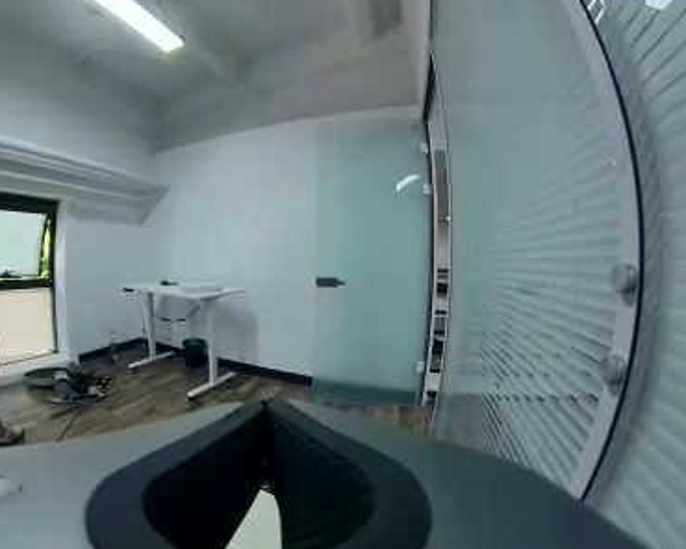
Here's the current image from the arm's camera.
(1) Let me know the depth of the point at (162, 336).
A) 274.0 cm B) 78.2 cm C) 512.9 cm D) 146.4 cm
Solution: A
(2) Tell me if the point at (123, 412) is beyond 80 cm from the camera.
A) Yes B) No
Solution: A
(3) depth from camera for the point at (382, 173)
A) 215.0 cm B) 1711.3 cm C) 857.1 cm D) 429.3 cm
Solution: A
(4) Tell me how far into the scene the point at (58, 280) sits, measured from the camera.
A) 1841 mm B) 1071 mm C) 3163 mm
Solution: A
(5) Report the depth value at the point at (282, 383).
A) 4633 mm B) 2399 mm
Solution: B
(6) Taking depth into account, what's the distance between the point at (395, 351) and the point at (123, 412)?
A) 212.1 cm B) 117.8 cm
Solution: A
